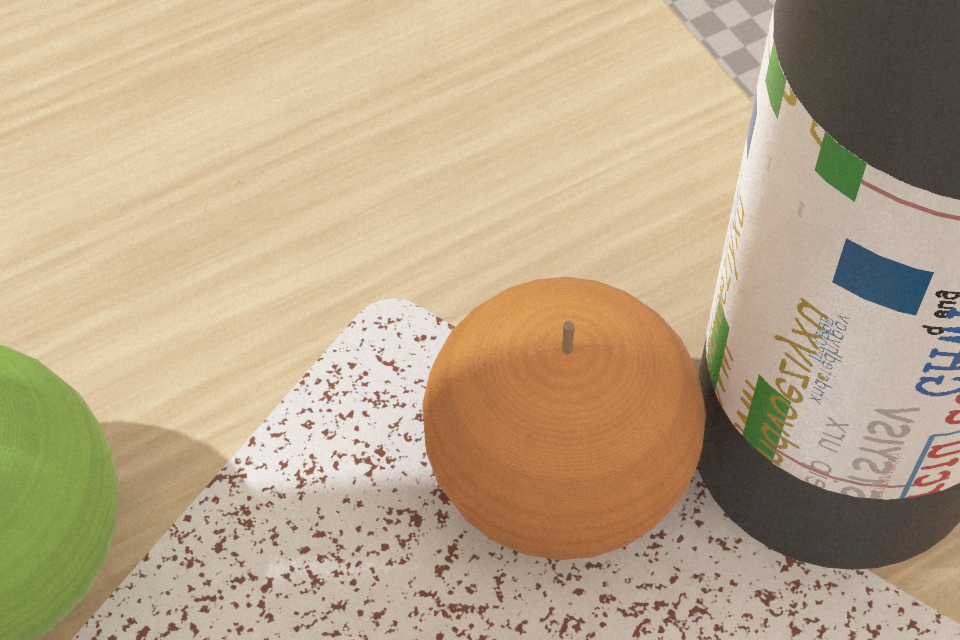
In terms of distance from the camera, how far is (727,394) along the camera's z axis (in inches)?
13.88

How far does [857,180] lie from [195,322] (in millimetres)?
216

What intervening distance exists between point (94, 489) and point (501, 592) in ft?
0.336

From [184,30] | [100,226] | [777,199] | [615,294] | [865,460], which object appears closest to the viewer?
[777,199]

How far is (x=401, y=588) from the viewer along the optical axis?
37.8 centimetres

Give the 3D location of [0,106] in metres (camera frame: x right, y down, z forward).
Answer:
(-0.146, -0.065, 0.466)

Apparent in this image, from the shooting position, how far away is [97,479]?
346 millimetres

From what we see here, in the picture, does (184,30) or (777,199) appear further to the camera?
(184,30)

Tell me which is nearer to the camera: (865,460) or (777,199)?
(777,199)

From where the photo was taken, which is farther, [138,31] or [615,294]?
[138,31]

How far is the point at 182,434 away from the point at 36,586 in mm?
78

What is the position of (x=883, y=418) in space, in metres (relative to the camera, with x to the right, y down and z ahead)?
(0.084, 0.020, 0.316)

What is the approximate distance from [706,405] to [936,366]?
0.084m

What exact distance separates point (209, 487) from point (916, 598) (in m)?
0.180

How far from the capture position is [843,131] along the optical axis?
0.846 ft

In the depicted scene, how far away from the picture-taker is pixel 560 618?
37.4 centimetres

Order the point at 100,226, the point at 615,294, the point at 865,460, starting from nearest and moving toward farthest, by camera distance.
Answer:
the point at 865,460
the point at 615,294
the point at 100,226

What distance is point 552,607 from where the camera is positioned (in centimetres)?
37.5

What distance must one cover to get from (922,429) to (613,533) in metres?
0.074

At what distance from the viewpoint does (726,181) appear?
446 millimetres

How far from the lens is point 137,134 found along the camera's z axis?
1.506ft

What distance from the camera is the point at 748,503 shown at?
0.374 metres

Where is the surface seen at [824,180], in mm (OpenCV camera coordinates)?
(61, -25, 270)
